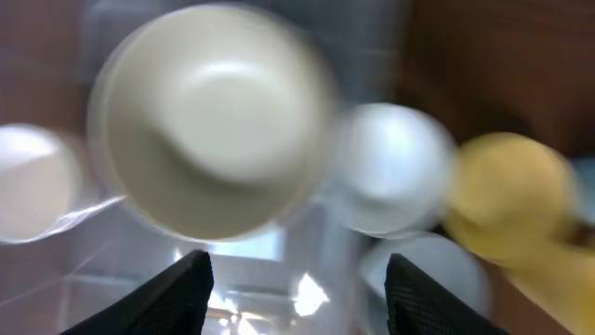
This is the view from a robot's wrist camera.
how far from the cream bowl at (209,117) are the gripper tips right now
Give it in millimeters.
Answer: 219
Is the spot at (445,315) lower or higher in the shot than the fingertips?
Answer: lower
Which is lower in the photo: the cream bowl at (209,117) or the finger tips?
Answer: the finger tips
